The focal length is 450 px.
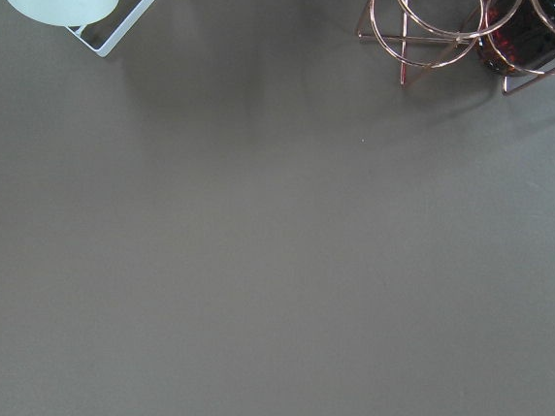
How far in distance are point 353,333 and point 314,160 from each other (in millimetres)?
153

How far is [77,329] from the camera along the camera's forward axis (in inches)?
15.34

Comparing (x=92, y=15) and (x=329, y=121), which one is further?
(x=329, y=121)

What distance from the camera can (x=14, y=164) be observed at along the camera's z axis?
0.391 m

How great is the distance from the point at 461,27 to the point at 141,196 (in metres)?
0.317

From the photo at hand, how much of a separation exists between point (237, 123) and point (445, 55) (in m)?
0.191

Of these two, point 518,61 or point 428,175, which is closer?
point 518,61

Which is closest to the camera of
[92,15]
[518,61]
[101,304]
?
[92,15]

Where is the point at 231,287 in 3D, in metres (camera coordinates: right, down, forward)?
(-0.040, 0.069, 0.392)

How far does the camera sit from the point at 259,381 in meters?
0.391

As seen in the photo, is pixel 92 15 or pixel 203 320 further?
pixel 203 320

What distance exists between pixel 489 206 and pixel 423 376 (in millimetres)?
158

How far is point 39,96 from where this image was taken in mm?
392

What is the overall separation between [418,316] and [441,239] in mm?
70

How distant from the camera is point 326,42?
39.7 centimetres

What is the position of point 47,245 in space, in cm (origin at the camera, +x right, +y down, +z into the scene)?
(-20.1, 3.3, 39.0)

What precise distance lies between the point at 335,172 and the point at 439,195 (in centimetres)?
9.2

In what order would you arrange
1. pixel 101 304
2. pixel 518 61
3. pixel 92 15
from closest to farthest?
pixel 92 15, pixel 518 61, pixel 101 304

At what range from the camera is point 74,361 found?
1.277 ft

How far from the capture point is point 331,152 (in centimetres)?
39.5

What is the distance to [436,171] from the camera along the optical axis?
39.6 cm

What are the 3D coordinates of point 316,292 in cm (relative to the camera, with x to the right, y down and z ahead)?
(3.4, 7.3, 39.3)

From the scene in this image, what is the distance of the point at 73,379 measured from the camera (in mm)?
389
